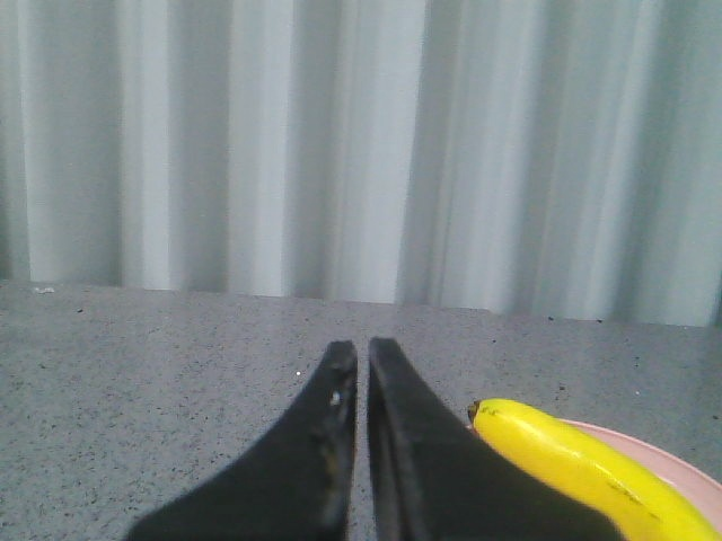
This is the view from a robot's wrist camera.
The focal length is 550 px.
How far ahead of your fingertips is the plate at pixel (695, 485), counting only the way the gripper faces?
Approximately 19.5 cm.
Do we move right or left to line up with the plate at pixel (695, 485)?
I'm going with right.
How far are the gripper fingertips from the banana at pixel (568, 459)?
28.4 cm from the fingertips.
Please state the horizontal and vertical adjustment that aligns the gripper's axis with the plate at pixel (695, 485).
Shift 22.6 cm right and 20.8 cm down.
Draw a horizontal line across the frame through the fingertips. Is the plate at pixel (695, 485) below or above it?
The plate at pixel (695, 485) appears below the fingertips in the frame.
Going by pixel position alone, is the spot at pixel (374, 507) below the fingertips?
Yes.
